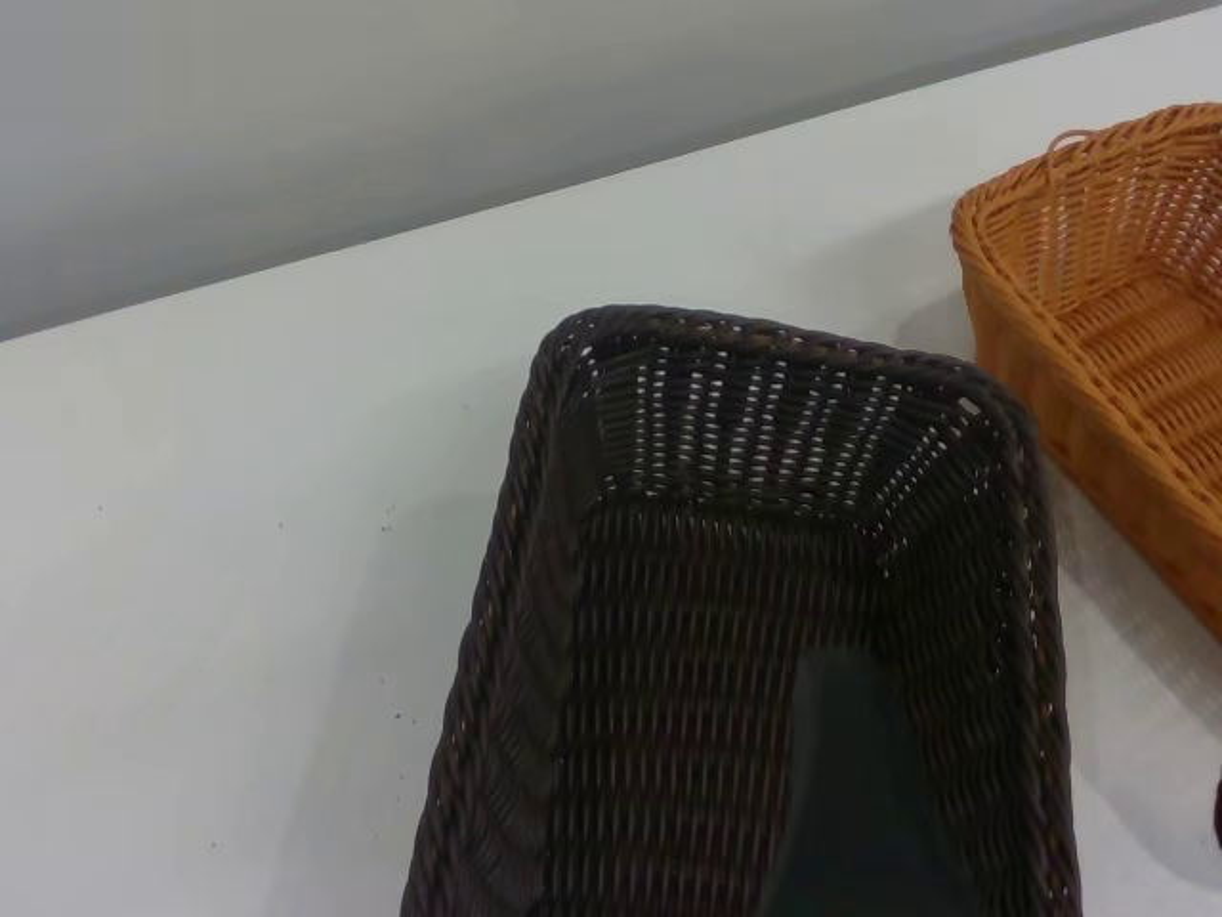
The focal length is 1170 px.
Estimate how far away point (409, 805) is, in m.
0.470
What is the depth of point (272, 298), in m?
0.621
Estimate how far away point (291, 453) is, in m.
0.563
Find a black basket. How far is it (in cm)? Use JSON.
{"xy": [745, 574], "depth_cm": 52.0}
